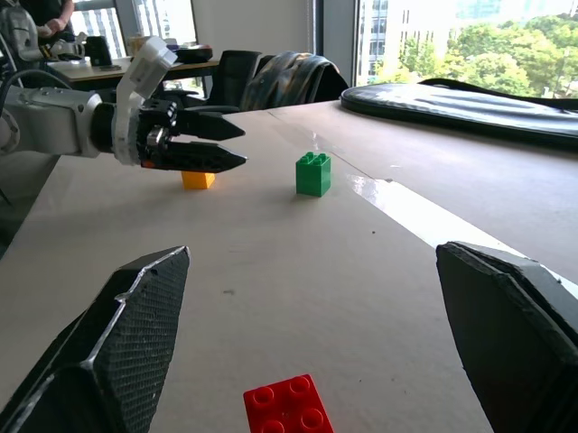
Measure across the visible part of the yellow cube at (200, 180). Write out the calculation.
Actual size ≈ 3.6 cm
Edge pixels: (182, 180), (213, 180)
Apparent size = 213 − 182 = 31 px
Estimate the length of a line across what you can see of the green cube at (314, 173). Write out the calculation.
Actual size ≈ 3.7 cm
Edge pixels: (296, 173), (329, 174)
Apparent size = √((329 − 296)² + (174 − 173)²) = 33 px
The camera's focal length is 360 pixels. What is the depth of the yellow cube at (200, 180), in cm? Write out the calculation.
Depth = focal length × actual size ÷ apparent size = 360 × 3.6 ÷ 31 = 41.8 cm
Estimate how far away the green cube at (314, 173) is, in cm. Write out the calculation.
Depth = focal length × actual size ÷ apparent size = 360 × 3.7 ÷ 33 = 40.4 cm
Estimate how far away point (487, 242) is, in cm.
29.5
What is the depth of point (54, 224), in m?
0.37
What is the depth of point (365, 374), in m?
0.20
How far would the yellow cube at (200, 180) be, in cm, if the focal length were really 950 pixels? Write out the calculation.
Depth = focal length × actual size ÷ apparent size = 950 × 3.6 ÷ 31 = 110.3 cm
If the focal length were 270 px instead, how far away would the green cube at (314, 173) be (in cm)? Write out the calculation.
Depth = focal length × actual size ÷ apparent size = 270 × 3.7 ÷ 33 = 30.3 cm
